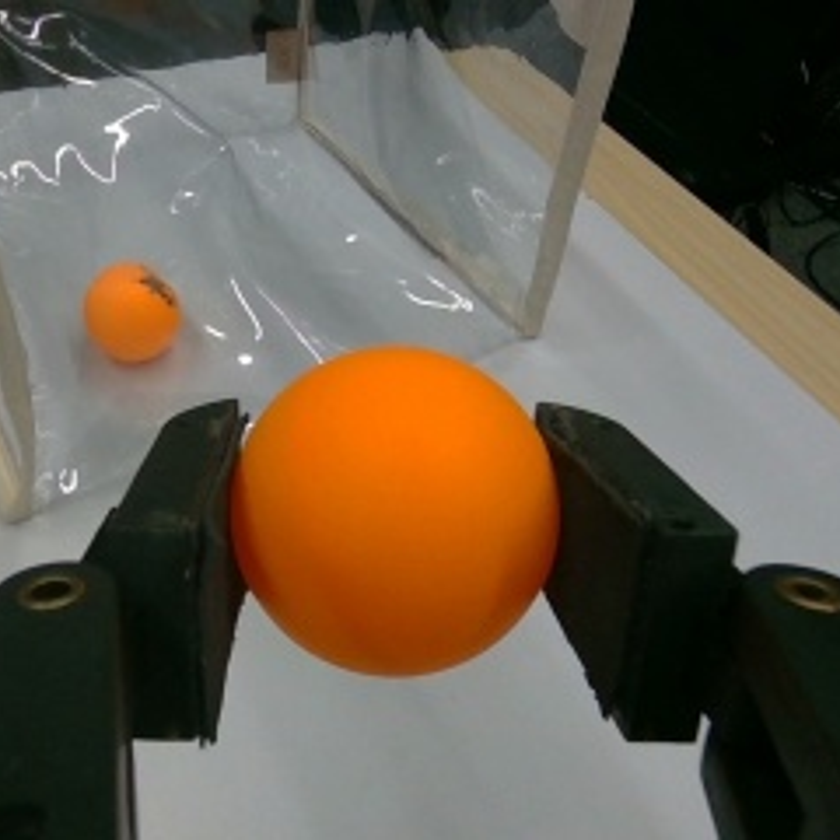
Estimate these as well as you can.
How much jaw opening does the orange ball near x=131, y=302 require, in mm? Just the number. 39
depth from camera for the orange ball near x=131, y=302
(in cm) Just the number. 30.4
